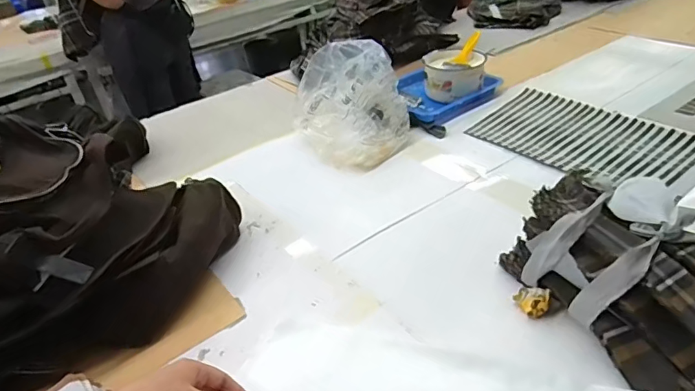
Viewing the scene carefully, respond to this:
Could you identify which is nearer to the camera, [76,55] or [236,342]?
[236,342]

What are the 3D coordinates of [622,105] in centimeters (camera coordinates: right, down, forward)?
(58.9, -19.2, 101.5)

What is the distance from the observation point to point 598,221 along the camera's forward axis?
0.59m

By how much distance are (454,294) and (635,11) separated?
4.496 ft

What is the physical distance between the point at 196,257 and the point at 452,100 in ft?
2.24

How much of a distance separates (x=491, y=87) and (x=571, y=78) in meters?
0.20

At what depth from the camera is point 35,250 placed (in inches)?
22.35

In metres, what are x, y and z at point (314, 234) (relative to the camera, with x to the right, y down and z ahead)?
(-0.058, 0.069, 0.845)

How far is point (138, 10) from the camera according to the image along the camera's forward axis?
1835 millimetres

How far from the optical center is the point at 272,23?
244.0 centimetres

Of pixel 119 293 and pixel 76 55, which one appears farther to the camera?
pixel 76 55

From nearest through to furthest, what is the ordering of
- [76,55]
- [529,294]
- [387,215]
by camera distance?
[529,294] < [387,215] < [76,55]

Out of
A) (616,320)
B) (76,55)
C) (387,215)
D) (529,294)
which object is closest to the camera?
(616,320)

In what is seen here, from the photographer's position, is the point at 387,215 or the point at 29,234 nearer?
the point at 29,234

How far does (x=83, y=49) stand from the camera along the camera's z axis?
6.137 ft

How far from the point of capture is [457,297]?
61.9 cm

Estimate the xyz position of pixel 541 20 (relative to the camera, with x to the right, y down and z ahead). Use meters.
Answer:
(0.608, -0.547, 1.480)

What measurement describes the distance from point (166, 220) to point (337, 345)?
0.31 m

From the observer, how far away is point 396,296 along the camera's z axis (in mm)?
630

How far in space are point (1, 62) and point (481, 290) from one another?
1.94 metres

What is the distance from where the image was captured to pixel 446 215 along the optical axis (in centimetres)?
76.8

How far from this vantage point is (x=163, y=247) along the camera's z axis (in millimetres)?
655

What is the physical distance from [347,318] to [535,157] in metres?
0.51
